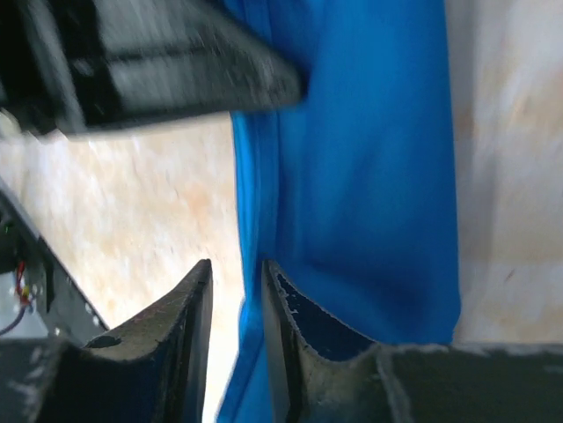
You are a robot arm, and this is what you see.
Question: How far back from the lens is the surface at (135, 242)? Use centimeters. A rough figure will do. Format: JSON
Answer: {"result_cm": 27}

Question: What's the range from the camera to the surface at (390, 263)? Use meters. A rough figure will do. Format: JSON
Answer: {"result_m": 0.14}

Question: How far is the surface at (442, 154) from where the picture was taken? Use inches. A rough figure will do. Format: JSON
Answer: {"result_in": 5}

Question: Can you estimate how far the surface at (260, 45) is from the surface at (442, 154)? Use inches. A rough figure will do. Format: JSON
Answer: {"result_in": 3}

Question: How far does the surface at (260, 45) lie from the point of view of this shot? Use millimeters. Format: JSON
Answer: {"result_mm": 132}

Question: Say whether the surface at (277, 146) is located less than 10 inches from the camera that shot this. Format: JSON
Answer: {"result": true}

